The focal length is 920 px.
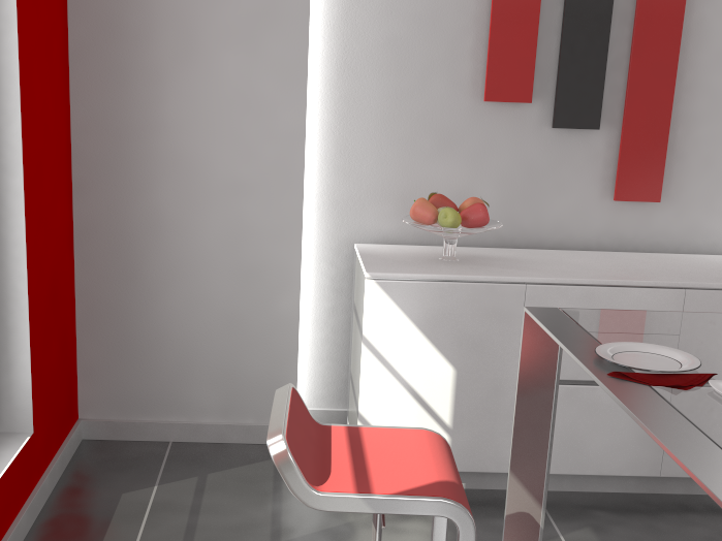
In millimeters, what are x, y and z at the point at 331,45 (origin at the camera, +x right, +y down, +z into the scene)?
(-128, -942, 3883)

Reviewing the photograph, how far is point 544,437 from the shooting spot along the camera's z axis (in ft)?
8.16

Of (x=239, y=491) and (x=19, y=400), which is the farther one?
(x=239, y=491)

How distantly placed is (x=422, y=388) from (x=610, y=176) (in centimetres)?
134

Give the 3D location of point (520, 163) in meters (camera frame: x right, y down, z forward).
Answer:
(0.69, -0.46, 4.04)

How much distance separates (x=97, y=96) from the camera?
365 centimetres

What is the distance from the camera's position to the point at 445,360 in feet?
11.4

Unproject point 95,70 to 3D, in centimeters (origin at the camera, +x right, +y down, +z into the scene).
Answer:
(-106, -80, 363)

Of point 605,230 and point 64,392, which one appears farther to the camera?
point 605,230

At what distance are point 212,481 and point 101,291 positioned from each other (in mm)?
932

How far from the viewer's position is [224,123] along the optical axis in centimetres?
371

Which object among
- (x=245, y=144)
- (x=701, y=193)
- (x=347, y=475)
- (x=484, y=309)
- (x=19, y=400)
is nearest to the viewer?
(x=347, y=475)

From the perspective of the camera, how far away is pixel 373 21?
12.7 feet

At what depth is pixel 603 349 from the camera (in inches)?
80.1

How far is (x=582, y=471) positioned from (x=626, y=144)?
1405 millimetres

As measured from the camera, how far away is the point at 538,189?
4.07 m

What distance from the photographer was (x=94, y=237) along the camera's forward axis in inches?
148

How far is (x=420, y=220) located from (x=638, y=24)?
49.3 inches

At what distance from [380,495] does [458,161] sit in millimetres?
2374

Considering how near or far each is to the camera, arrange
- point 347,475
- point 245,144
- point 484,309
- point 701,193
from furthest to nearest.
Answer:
1. point 701,193
2. point 245,144
3. point 484,309
4. point 347,475

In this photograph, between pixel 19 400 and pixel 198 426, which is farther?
pixel 198 426

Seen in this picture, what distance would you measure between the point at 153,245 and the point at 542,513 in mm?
2014

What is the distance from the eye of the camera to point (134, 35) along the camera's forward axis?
3.61 meters
